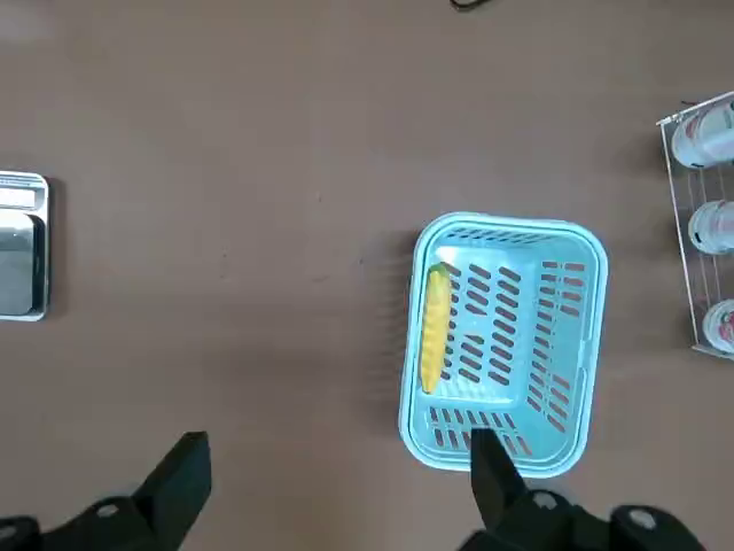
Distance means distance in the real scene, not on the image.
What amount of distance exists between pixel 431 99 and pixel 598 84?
0.737 ft

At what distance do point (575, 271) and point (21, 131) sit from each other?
762mm

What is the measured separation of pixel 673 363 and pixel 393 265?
1.350ft

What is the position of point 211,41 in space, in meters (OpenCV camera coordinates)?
(-0.217, -0.325, 0.609)

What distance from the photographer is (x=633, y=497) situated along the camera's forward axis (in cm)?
62.4

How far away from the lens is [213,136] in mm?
615

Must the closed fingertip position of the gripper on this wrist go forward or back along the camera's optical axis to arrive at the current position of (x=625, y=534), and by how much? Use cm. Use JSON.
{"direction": "back", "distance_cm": 6.8}

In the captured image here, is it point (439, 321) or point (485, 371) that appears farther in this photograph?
point (485, 371)

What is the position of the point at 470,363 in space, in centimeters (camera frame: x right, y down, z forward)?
(14.2, 12.0, 61.9)

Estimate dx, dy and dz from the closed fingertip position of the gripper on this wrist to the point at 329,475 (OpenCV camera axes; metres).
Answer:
(-0.047, 0.230, 0.480)

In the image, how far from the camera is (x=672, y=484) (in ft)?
2.036

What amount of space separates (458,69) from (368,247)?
0.270 m

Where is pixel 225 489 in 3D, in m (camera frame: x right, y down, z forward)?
(-0.208, 0.308, 0.641)

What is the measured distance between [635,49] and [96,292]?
2.680ft

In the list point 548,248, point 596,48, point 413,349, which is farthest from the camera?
point 596,48

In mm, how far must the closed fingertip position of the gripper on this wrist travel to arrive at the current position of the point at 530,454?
419

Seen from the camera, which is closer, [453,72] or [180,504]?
[180,504]

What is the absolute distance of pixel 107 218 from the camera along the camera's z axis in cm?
62.6

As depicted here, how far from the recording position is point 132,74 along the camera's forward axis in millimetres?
614

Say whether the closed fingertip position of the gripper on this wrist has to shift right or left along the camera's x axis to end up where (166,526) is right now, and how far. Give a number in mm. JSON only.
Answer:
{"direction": "left", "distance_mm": 42}

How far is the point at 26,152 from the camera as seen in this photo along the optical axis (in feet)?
2.048

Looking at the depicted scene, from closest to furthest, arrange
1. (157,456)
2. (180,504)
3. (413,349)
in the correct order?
(180,504) < (413,349) < (157,456)

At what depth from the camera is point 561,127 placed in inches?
23.60

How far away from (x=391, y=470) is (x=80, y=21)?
0.766 metres

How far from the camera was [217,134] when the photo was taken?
0.615 metres

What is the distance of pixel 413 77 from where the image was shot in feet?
1.976

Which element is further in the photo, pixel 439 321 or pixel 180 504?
pixel 439 321
